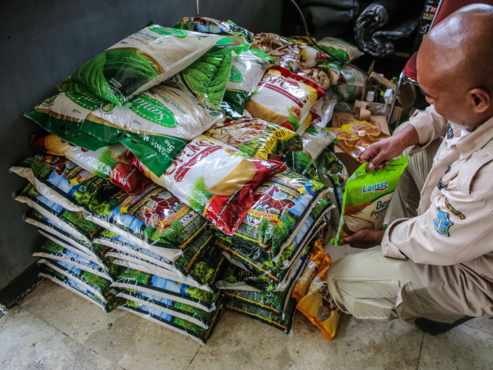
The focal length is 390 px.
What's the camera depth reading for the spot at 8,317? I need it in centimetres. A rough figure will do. It's about 109 cm away.
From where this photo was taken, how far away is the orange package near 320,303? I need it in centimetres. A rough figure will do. About 110 cm from the camera.
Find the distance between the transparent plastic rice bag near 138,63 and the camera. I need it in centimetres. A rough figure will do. Somewhere near 97 cm.
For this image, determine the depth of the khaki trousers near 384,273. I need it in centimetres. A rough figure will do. The depth is 100 cm.
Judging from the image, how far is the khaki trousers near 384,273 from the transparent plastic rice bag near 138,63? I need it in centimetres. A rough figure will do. Around 83 cm, point to point.
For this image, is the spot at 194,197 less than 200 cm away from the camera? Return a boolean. true
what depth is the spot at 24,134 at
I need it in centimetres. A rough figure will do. I'd say 103 cm.
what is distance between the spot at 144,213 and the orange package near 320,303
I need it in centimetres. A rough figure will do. Straight line: 55 cm.
